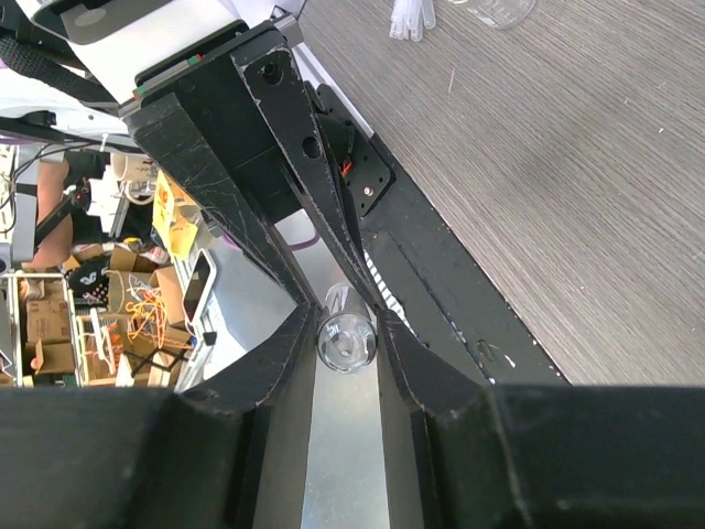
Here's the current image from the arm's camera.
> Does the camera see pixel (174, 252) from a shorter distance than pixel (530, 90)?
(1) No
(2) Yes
1
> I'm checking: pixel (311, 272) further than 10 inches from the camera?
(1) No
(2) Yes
2
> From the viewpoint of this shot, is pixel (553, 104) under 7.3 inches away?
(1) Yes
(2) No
2
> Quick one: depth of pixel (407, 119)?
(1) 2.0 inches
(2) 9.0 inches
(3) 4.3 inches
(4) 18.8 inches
4
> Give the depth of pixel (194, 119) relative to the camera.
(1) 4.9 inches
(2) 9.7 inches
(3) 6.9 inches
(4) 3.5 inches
3
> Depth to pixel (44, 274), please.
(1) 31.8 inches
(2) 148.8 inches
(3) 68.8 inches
2
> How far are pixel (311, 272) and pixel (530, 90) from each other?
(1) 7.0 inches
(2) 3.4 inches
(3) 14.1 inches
3
